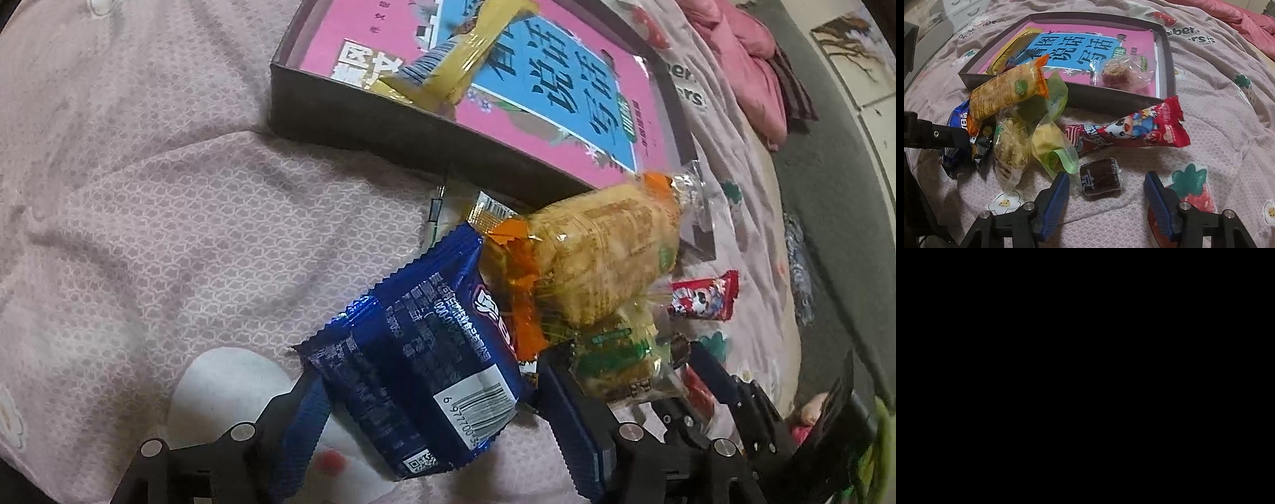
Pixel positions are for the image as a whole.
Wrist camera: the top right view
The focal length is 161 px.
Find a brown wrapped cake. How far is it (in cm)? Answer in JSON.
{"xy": [1100, 177], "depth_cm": 11.1}
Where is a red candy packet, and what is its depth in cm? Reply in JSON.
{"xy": [1136, 128], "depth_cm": 11.3}
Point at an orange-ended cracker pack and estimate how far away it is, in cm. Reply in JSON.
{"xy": [1005, 91], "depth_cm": 11.2}
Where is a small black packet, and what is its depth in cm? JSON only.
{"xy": [982, 146], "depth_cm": 11.7}
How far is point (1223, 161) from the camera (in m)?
0.118
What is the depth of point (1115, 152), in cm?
13.8
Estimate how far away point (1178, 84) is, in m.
0.198
